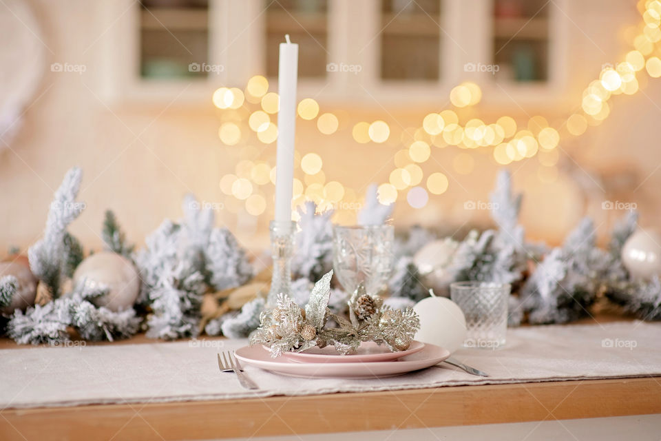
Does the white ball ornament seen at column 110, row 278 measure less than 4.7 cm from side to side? no
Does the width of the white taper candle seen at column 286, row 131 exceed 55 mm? no
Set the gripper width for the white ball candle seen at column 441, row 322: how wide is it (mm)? 73 mm
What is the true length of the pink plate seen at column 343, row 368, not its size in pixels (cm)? 25.3 cm
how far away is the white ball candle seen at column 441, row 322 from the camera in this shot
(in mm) 1324 mm
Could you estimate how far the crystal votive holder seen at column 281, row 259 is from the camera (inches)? 52.8 in
